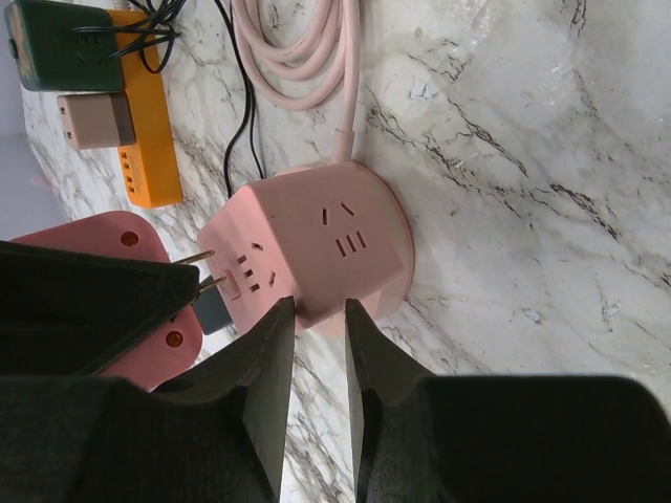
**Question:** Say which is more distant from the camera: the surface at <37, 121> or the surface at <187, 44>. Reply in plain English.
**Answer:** It's the surface at <37, 121>.

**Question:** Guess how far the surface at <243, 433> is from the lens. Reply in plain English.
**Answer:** About 7.0 cm.

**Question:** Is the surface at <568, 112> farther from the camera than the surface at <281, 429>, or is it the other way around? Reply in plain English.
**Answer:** My answer is the surface at <568, 112>.

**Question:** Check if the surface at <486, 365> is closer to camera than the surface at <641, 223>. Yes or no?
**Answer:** no

